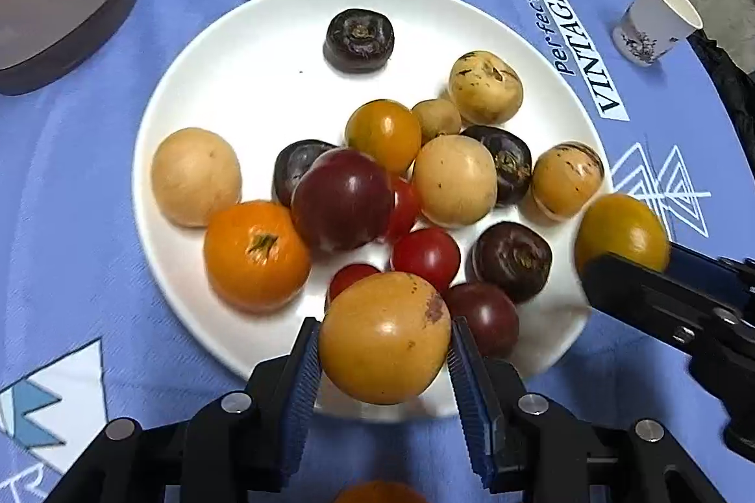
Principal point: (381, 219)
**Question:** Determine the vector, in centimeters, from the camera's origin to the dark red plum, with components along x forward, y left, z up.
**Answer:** (14.3, 1.6, 0.7)

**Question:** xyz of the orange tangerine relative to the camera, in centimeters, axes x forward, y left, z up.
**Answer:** (14.6, 5.0, -1.0)

